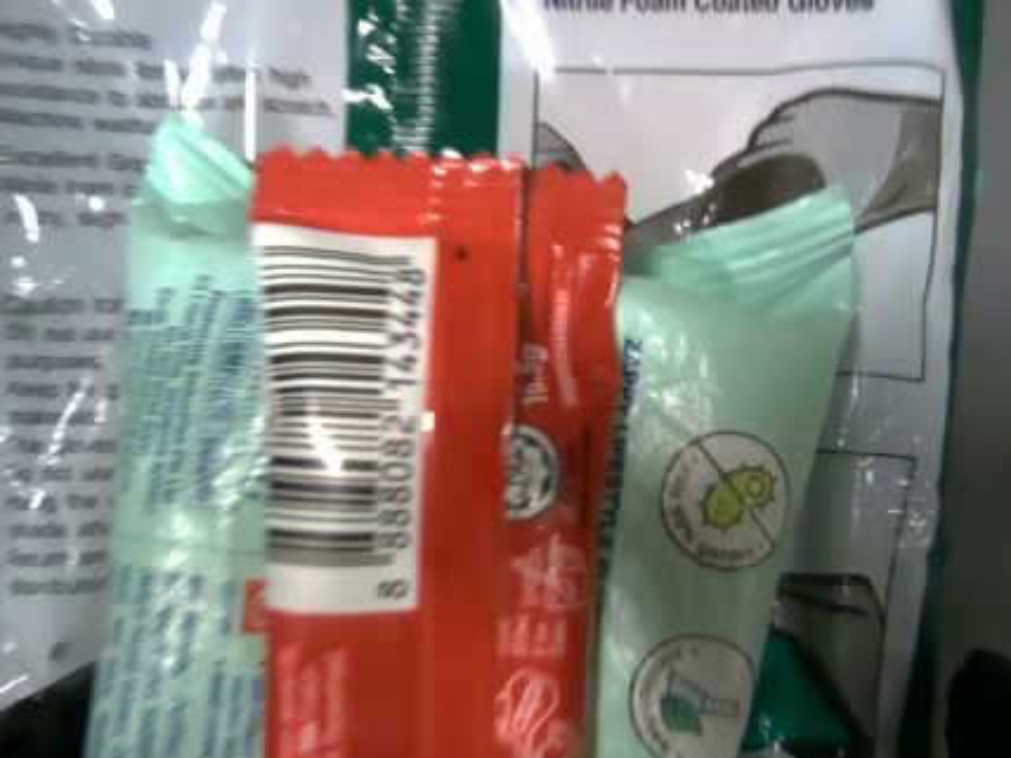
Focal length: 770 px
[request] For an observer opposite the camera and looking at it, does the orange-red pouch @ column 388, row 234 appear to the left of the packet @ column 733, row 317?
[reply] no
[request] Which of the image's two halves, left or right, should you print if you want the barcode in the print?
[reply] left
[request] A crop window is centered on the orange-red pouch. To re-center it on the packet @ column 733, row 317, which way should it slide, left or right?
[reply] right
